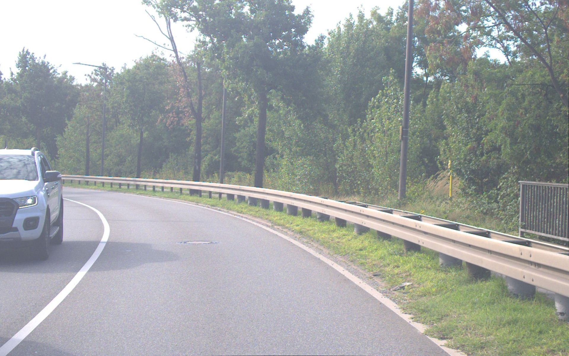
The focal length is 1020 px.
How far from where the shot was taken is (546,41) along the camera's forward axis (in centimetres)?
2252

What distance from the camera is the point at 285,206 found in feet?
92.5

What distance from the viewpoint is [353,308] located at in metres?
10.6

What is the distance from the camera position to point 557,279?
26.5 feet

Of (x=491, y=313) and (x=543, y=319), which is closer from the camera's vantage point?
(x=543, y=319)

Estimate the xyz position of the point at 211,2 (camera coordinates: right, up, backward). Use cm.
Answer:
(-238, 569, -3390)

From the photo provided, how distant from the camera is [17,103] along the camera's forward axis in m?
77.1

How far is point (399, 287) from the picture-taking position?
11683 millimetres

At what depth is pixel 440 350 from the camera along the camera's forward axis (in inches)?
320

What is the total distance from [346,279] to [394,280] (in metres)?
1.04

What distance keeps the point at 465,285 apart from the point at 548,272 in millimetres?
2728

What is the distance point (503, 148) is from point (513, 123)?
2.89m

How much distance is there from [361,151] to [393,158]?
5.25 meters

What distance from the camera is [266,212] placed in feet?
90.7

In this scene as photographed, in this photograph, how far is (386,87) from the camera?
44.8 metres

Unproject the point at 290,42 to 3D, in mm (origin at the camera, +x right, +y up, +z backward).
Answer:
(263, 4569, -35580)

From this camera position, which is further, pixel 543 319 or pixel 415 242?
pixel 415 242

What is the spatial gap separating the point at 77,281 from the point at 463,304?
577 cm

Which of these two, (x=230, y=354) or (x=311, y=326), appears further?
(x=311, y=326)

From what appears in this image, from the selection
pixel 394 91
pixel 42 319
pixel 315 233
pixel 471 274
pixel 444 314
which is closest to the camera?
pixel 444 314

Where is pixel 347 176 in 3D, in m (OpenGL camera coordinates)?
(2.75, -0.10, -42.90)

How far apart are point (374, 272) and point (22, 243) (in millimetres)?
5697

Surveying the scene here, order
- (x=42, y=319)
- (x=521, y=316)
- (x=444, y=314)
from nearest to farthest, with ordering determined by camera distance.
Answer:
1. (x=521, y=316)
2. (x=444, y=314)
3. (x=42, y=319)
